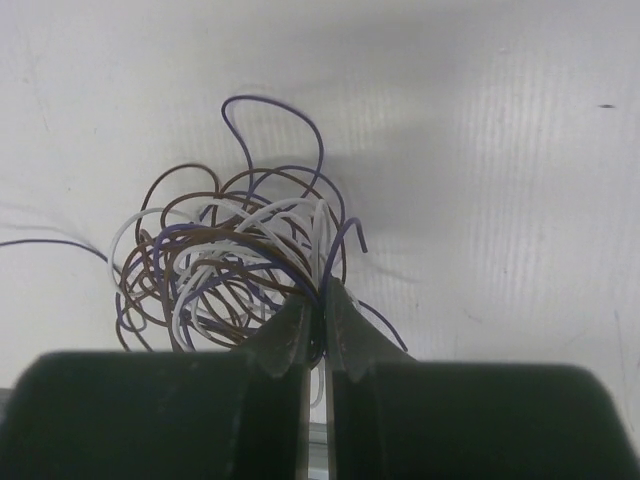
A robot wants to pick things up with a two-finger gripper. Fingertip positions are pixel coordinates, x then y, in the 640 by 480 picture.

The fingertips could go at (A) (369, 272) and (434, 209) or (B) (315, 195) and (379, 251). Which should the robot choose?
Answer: B

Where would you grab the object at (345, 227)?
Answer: [[339, 246], [374, 214]]

